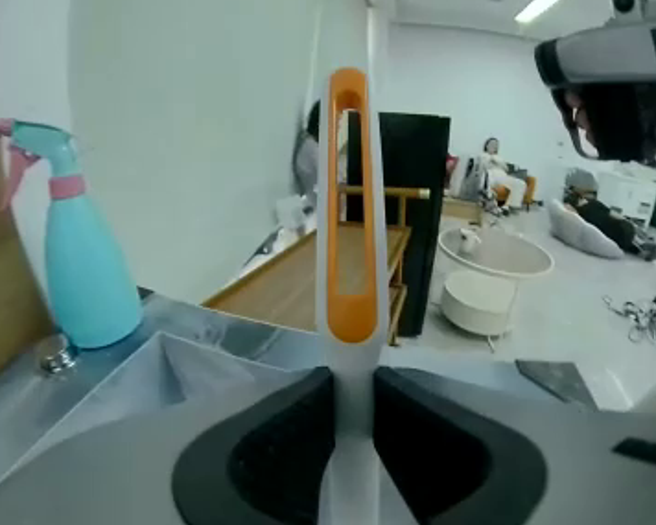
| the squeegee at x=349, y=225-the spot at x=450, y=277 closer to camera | The squeegee at x=349, y=225. |
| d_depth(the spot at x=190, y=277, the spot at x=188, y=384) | 0.5 metres. |
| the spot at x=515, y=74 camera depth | 3.1 metres. |
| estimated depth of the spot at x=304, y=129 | 1.6 metres. |
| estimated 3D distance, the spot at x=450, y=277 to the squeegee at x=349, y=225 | 0.9 metres. |
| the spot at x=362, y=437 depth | 0.1 metres. |
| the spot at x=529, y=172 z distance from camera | 3.5 metres. |
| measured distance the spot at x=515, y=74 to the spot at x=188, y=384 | 5.1 metres. |
